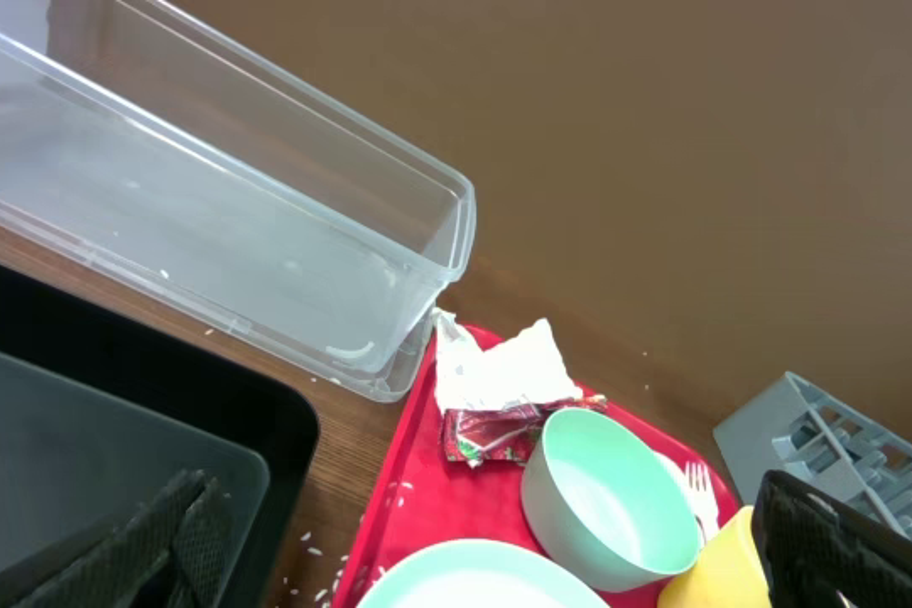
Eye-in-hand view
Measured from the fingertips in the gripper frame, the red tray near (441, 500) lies 3.0 cm to the left, 17.3 cm down and 16.8 cm forward.
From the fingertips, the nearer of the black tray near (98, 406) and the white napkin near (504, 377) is the black tray.
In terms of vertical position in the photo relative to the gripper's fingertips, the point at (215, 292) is further up.
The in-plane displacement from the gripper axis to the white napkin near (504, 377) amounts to 0.8 cm to the right and 15.1 cm down.
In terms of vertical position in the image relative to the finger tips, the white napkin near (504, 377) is further up.
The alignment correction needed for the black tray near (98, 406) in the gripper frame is 18.5 cm to the left and 8.3 cm down.
